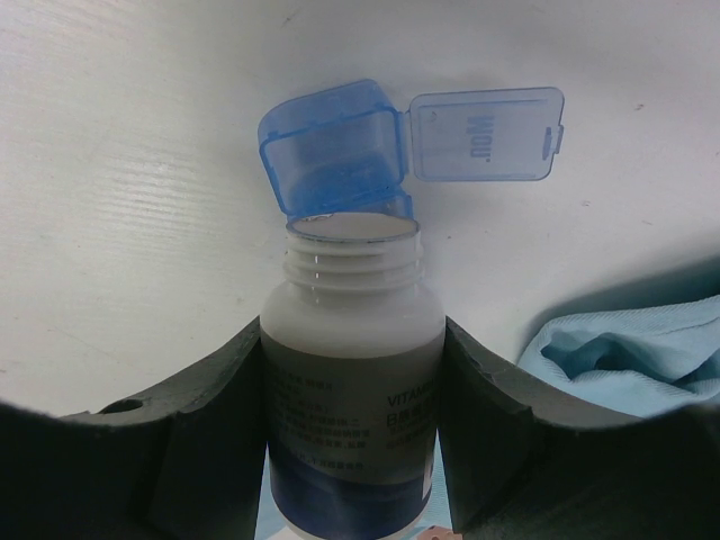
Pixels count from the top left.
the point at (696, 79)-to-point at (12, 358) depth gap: 23 millimeters
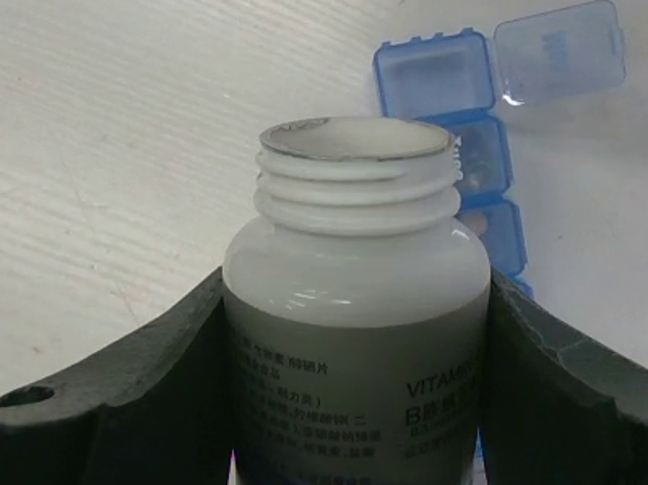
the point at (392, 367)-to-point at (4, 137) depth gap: 129 millimeters
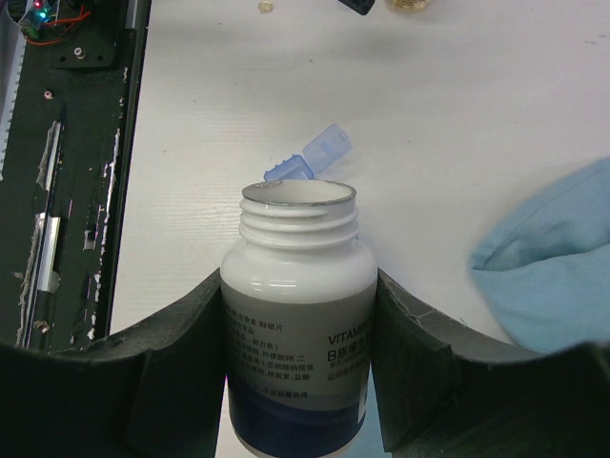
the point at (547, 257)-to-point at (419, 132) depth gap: 49 millimeters
